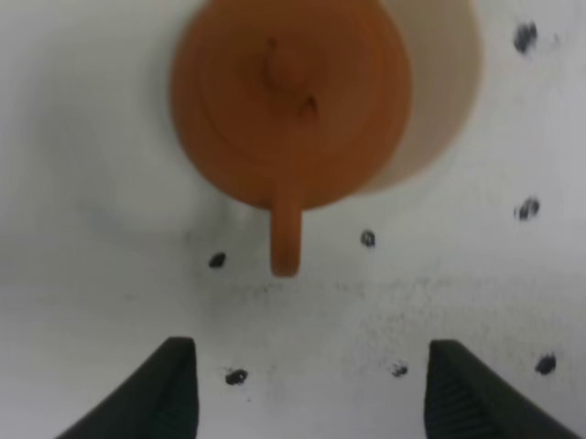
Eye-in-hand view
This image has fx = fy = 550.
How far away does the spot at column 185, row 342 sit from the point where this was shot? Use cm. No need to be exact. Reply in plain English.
Seen from the camera, the spot at column 185, row 342 lies at a depth of 12 cm.
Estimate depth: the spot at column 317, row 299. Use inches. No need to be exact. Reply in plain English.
The range from the camera to the spot at column 317, row 299 is 10 in.
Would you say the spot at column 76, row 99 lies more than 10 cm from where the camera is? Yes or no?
Yes.
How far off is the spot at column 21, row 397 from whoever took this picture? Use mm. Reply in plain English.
The spot at column 21, row 397 appears at a camera distance of 291 mm.
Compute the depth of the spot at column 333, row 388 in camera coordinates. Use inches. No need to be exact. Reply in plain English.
In this image, the depth of the spot at column 333, row 388 is roughly 10 in.
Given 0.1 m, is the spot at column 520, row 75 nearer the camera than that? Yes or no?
No.
